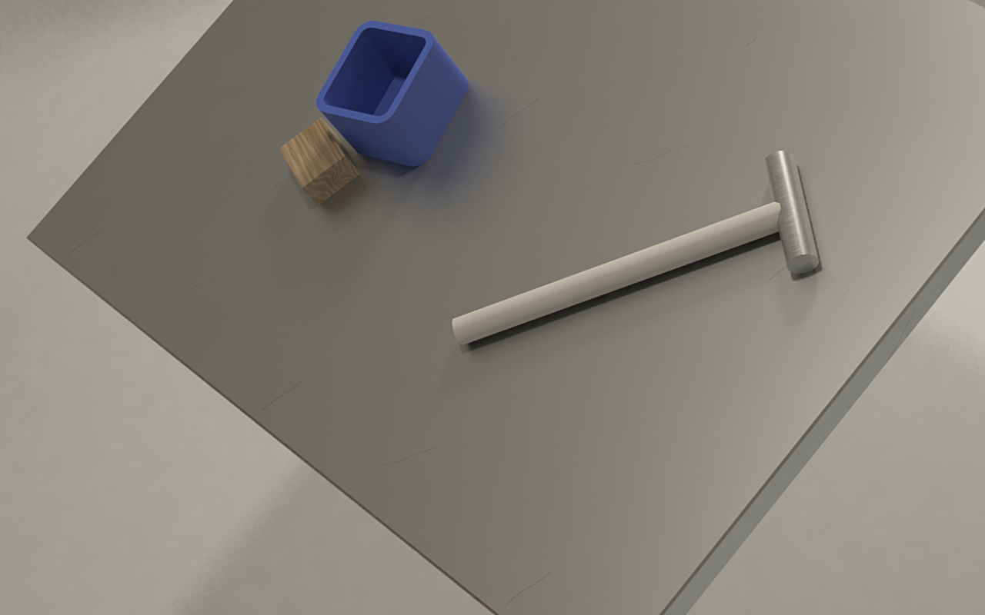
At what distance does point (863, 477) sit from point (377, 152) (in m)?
0.832

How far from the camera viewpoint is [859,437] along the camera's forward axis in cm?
261.1

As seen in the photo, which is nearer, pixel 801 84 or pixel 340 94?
pixel 801 84

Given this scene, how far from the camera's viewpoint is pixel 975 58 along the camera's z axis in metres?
1.828

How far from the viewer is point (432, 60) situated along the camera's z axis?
6.636ft

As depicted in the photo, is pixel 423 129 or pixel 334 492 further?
pixel 334 492

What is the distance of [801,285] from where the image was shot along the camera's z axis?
5.879 feet

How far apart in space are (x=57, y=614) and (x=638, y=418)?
1.479 meters

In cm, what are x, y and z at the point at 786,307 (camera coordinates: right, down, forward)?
(24.2, 0.0, 178.8)

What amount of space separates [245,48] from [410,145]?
30.4cm

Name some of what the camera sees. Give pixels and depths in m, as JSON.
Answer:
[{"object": "bin", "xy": [380, 83], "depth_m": 2.107}]

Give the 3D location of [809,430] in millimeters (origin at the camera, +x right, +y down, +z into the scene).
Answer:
(251, 98, 1721)

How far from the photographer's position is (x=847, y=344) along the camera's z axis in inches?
68.65

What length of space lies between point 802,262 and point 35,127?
6.844ft

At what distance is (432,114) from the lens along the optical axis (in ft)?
6.694

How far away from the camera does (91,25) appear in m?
3.658

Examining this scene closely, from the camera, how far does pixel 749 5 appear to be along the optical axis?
1968 mm

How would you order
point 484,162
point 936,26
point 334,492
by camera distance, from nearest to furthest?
point 936,26, point 484,162, point 334,492
